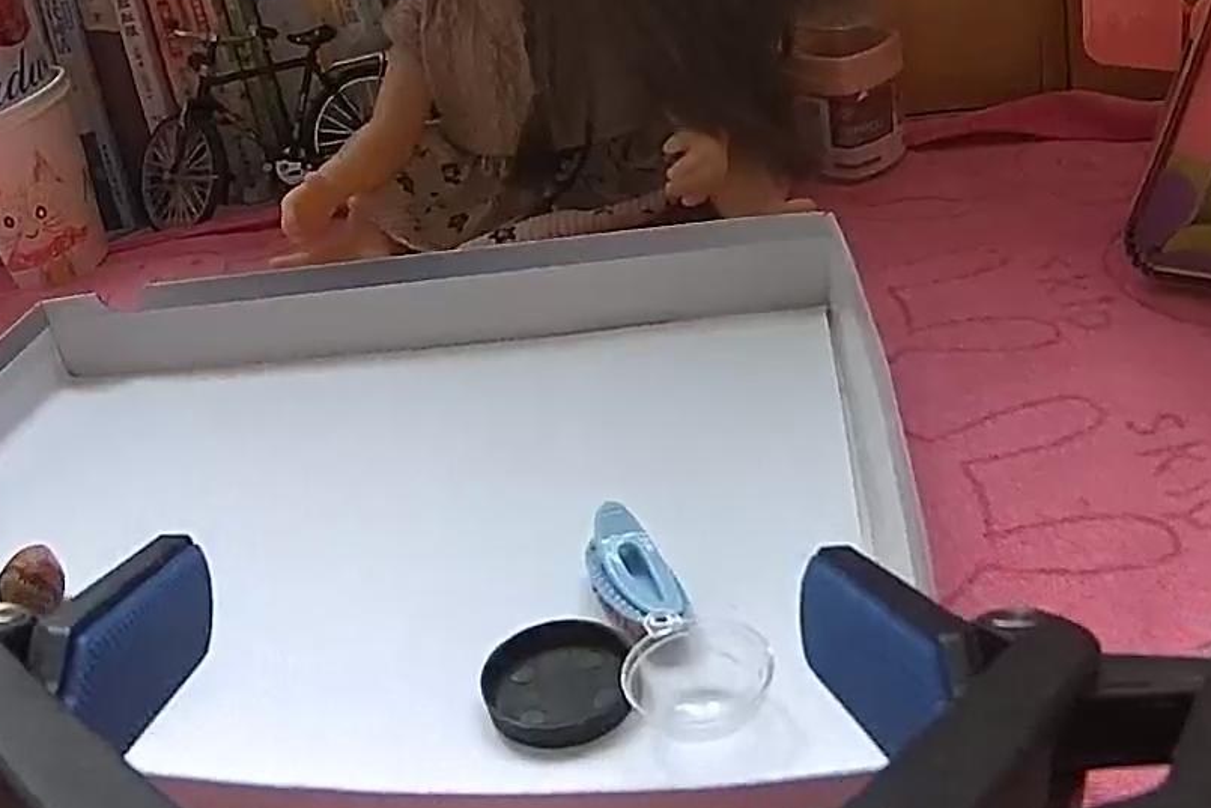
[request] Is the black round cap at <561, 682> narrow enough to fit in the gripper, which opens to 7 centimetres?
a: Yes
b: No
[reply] a
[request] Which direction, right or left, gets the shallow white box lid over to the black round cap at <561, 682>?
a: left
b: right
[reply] a
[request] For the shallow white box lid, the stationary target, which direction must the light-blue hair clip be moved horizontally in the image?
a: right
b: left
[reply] a
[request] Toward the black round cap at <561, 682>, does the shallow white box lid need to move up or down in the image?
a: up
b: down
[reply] b
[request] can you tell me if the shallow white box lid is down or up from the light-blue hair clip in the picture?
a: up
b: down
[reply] a
